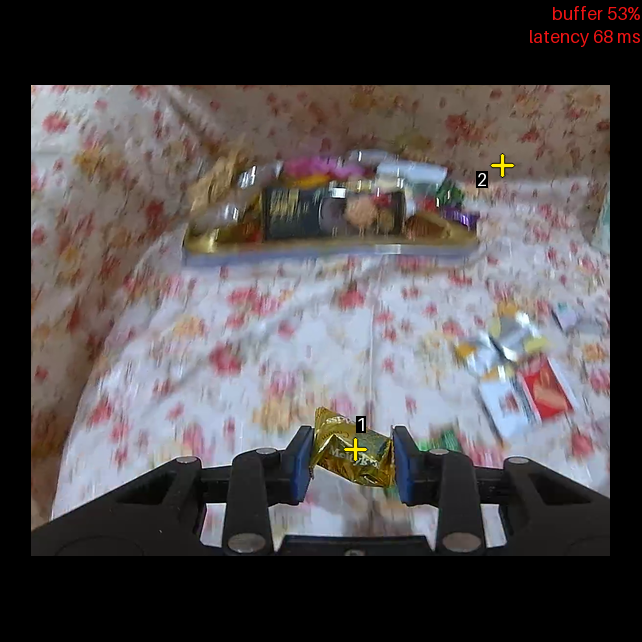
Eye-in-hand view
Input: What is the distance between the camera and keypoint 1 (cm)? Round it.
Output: 13 centimetres.
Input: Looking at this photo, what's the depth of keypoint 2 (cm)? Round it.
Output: 44 centimetres.
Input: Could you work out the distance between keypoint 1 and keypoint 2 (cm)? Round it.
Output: 48 centimetres.
